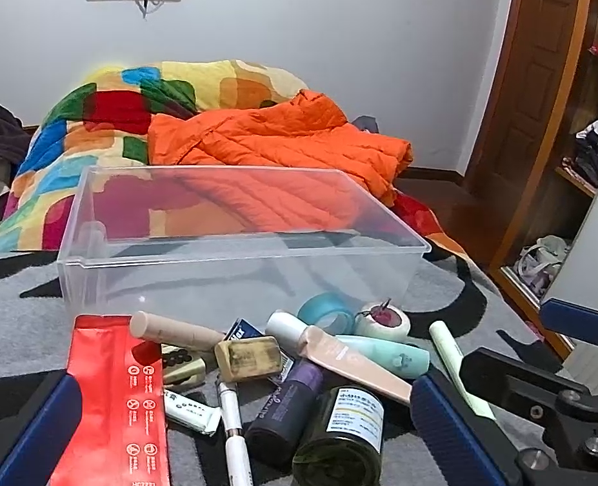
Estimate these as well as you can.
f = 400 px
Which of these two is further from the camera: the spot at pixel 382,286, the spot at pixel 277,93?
the spot at pixel 277,93
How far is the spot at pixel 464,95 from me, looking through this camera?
roughly 226.4 cm
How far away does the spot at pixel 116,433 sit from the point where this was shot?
roughly 15.5 cm
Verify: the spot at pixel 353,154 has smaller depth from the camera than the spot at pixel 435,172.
yes
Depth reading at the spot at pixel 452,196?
roughly 242.7 cm
